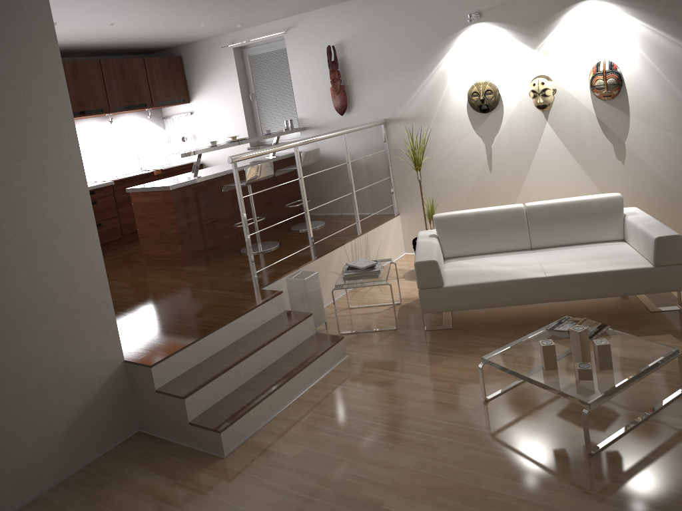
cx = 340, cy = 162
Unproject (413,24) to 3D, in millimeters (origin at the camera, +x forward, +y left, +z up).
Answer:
(5863, -733, 1389)

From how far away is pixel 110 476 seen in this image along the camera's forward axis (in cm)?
314

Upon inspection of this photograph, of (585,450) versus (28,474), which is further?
(28,474)

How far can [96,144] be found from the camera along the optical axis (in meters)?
7.40

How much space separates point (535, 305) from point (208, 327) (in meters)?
2.45

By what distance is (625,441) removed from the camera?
2761mm

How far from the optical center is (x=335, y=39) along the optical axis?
21.1 feet

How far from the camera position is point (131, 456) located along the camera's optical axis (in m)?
3.30

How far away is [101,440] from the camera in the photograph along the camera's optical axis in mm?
3371

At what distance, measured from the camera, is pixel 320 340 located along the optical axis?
4.09m

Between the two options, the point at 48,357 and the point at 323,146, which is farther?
the point at 323,146

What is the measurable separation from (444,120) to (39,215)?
3871mm

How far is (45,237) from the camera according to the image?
3.18m

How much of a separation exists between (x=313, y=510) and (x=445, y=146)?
12.8ft

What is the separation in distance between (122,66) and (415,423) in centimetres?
557

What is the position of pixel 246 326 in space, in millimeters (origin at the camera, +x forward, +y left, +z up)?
(4031, 651, -1135)

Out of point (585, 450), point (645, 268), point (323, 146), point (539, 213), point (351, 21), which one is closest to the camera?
point (585, 450)

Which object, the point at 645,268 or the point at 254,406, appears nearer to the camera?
the point at 254,406

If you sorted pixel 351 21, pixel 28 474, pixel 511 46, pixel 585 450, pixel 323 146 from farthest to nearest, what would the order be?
1. pixel 323 146
2. pixel 351 21
3. pixel 511 46
4. pixel 28 474
5. pixel 585 450

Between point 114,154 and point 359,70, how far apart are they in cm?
352

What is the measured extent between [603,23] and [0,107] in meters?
4.48

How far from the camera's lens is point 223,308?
418 cm

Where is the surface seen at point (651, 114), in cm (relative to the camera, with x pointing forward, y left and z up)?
(482, -257, 39)
